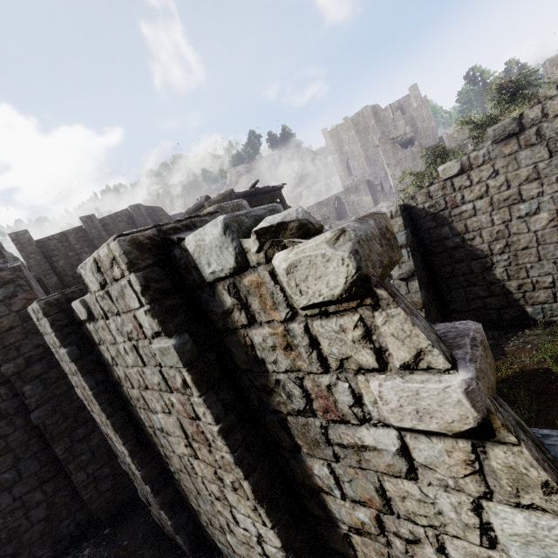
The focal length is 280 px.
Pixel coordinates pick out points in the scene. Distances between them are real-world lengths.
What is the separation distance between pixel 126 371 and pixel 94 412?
219 cm

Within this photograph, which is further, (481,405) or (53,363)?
(53,363)

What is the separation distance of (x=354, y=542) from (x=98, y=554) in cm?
796

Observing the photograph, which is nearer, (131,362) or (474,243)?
(131,362)

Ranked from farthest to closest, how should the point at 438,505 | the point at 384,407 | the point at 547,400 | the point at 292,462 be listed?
the point at 547,400, the point at 292,462, the point at 438,505, the point at 384,407

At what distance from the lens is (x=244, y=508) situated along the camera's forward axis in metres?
3.12

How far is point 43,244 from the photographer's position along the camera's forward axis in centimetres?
2356

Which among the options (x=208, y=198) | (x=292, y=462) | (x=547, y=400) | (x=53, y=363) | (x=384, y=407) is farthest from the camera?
(x=208, y=198)

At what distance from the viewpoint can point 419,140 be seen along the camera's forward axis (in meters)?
57.1

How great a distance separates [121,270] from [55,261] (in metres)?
27.7

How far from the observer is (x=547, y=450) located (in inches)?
73.2

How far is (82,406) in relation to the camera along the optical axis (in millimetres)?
7938

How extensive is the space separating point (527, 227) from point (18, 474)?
15.8 m

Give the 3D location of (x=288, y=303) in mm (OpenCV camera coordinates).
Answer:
(69, 188, 2107)

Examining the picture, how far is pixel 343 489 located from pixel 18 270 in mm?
9200

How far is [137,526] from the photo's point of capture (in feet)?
24.8

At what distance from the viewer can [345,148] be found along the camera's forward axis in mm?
61938

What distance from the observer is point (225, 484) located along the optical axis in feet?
10.4

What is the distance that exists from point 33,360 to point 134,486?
15.7ft

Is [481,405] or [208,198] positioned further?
[208,198]

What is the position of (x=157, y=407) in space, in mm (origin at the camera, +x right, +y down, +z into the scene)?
(-1524, 1611, 3496)

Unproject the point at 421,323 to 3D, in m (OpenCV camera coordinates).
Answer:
(0.87, 0.27, 1.69)

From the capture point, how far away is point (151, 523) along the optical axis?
748 centimetres
